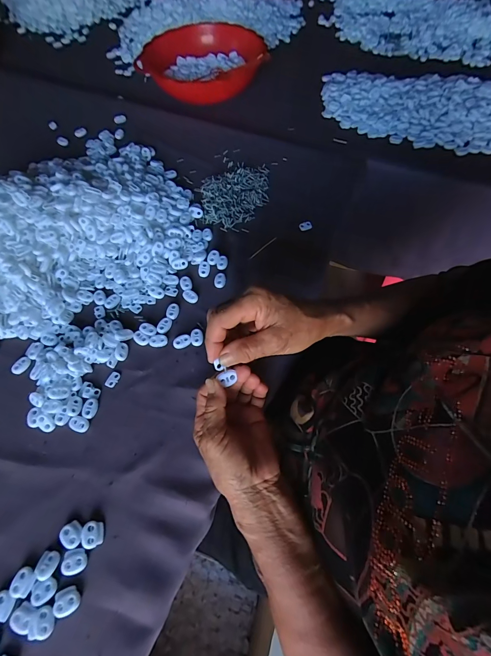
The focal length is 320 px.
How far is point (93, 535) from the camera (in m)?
0.30
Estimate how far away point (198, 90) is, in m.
0.60
